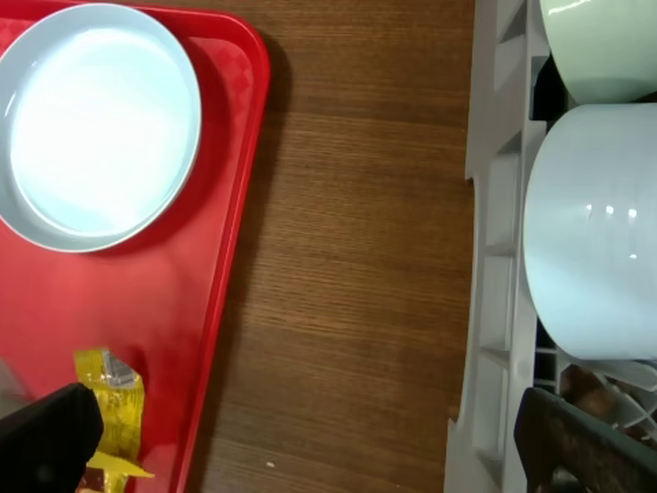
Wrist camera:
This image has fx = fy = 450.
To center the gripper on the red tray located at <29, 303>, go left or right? left
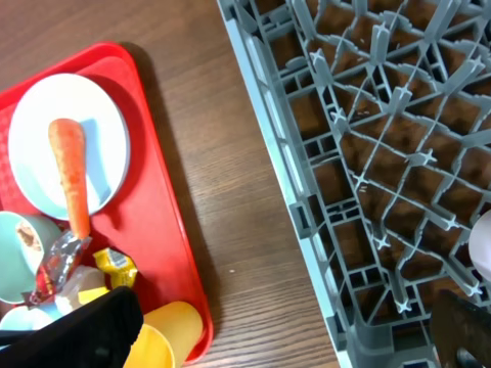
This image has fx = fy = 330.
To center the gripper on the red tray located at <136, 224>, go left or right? left
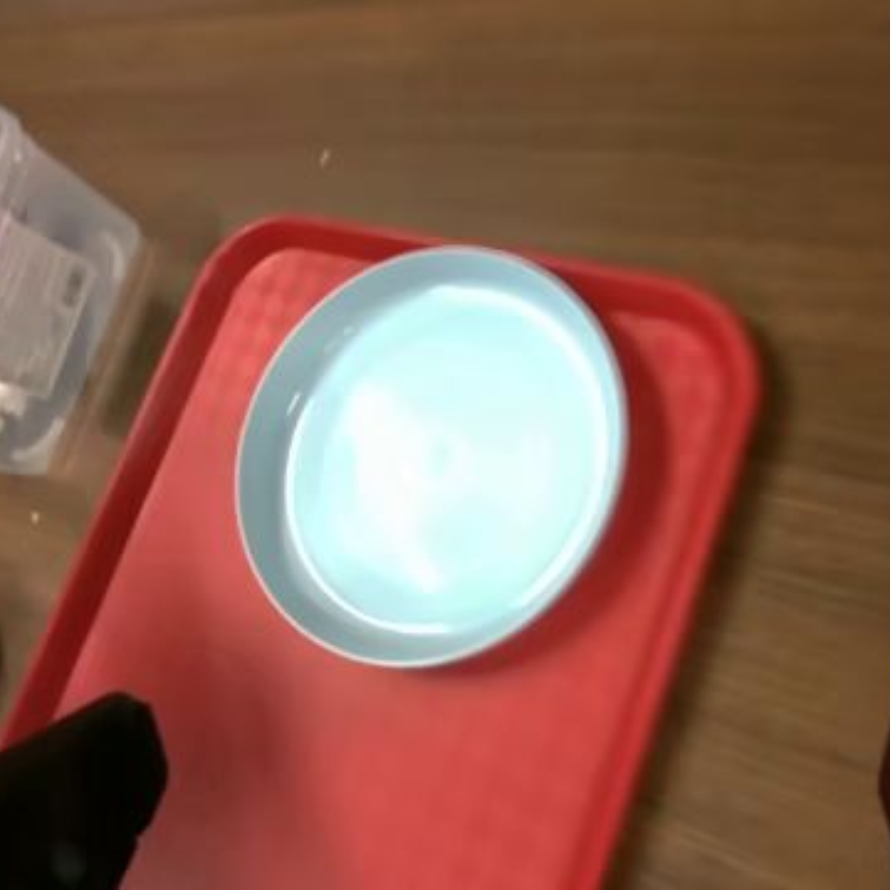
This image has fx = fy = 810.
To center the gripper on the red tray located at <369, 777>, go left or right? left
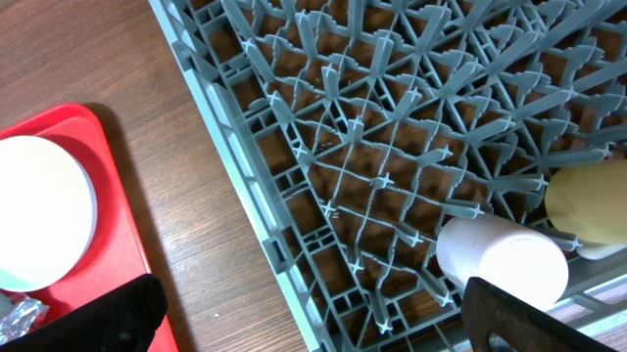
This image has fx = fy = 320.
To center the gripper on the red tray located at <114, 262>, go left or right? left
